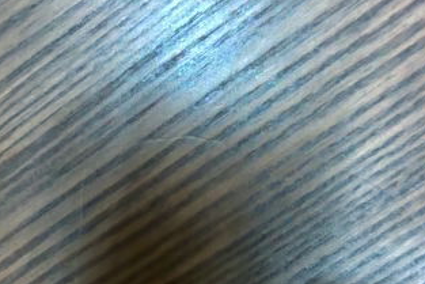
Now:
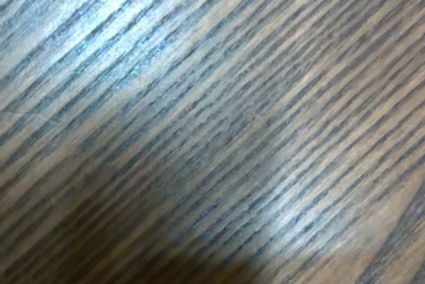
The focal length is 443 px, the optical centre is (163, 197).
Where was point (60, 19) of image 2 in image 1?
[256, 54]
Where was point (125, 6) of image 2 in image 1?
[321, 47]
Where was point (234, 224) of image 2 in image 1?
[396, 276]
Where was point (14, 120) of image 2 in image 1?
[196, 144]
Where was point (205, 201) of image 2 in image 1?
[370, 248]
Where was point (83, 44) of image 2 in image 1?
[274, 79]
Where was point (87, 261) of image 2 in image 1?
out of view
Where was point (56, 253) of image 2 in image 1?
[214, 276]
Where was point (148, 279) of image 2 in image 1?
out of view
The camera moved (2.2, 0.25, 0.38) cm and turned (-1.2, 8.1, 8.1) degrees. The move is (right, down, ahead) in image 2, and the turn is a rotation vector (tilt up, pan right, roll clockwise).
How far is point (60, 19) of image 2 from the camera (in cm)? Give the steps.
Match in image 1: (256, 54)
Lens distortion: small
With the camera's turn undone = (256, 54) rotated by (1.2, -8.1, -8.1) degrees = (171, 39)
Disparity in x = 171 − 60 = 111 px
Pixels from centre = 171 − 163 = 8 px
Depth = (focal length × move right − pixels from centre × move ahead) / disparity = (443 × 2.2 − 8 × 0.38) / 111 = (974.6 − 3.04) / 111 = 971.56 / 111 = 8.8 cm
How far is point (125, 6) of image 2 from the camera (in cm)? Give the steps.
Match in image 1: (321, 47)
Lens distortion: small
With the camera's turn undone = (321, 47) rotated by (1.2, -8.1, -8.1) degrees = (232, 26)
Disparity in x = 232 − 125 = 107 px
Pixels from centre = 232 − 163 = 69 px
Depth = (focal length × move right − pixels from centre × move ahead) / disparity = (443 × 2.2 − 69 × 0.38) / 107 = (974.6 − 26.22) / 107 = 948.38 / 107 = 8.9 cm
